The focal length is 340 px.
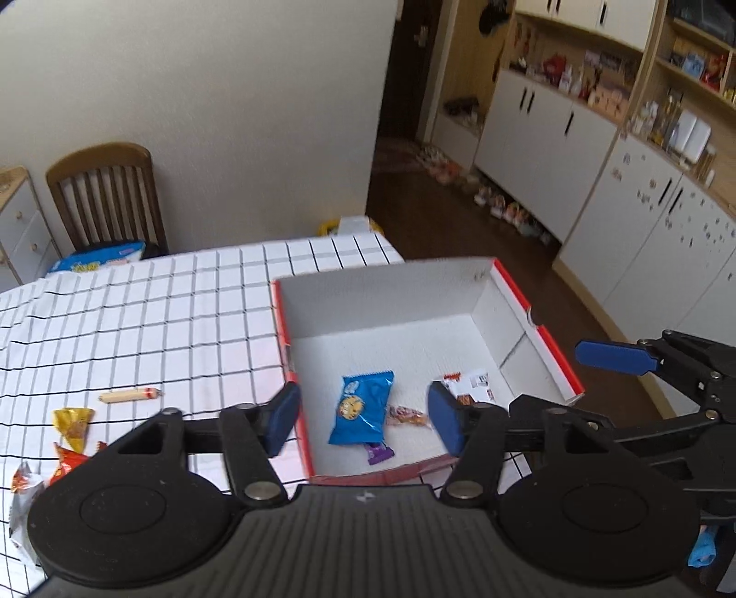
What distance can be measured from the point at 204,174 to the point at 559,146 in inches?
72.72

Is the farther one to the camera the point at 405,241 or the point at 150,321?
the point at 405,241

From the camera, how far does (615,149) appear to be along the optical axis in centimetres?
127.8

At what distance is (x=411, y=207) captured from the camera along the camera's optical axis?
2.152m

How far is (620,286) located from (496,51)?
6.784 feet

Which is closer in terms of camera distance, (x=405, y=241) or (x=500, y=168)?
(x=405, y=241)

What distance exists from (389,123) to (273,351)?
9.504 feet

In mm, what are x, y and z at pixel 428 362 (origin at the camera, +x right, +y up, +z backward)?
(83, -72, -436)

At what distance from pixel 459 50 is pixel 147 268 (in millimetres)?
2914

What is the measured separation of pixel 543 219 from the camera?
189.2 centimetres

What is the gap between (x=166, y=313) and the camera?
1.412ft

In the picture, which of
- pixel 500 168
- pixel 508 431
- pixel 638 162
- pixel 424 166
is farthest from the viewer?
pixel 424 166

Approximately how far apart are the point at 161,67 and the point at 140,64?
0.074 metres

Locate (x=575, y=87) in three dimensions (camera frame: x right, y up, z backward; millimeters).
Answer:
(1391, 1452, -1608)

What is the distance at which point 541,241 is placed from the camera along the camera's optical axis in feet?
6.894

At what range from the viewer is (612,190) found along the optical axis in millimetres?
1374

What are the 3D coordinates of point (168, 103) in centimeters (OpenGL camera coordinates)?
(-60.9, 63.0, -80.2)

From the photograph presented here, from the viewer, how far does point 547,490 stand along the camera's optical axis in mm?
55

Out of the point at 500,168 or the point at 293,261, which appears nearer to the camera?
the point at 293,261

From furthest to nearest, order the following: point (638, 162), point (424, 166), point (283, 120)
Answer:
point (424, 166), point (638, 162), point (283, 120)

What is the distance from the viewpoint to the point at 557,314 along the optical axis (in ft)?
5.382

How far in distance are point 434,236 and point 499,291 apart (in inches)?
63.37

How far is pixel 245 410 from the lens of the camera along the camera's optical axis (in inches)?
3.74
